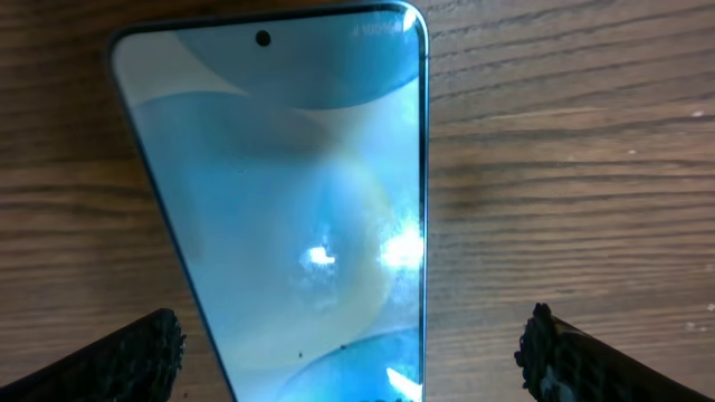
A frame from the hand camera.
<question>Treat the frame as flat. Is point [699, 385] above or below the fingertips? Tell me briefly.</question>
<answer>In the frame, point [699, 385] is below the fingertips.</answer>
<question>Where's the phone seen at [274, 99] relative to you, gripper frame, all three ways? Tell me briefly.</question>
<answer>The phone seen at [274, 99] is 1.9 cm to the left, 5.6 cm up and 1.9 cm forward.</answer>
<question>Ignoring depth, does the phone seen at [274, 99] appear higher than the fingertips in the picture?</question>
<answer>Yes.</answer>
